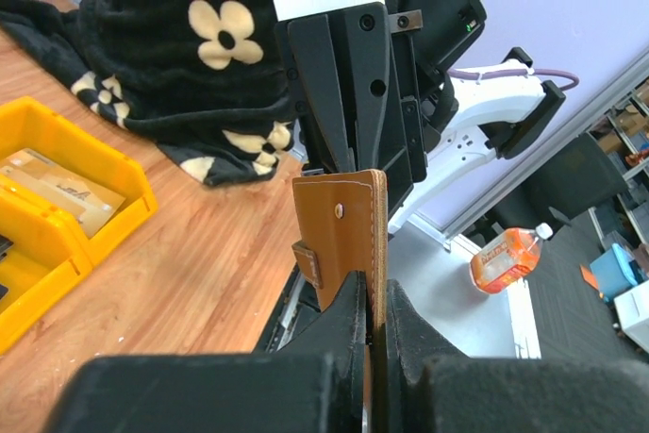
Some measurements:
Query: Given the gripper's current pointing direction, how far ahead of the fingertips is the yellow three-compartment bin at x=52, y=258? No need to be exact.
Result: ~16 cm
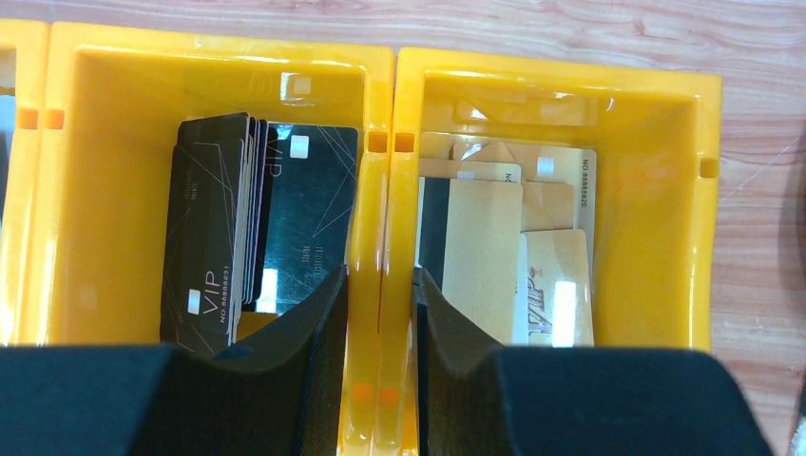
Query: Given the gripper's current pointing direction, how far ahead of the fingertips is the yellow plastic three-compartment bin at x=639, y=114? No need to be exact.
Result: ~6 cm
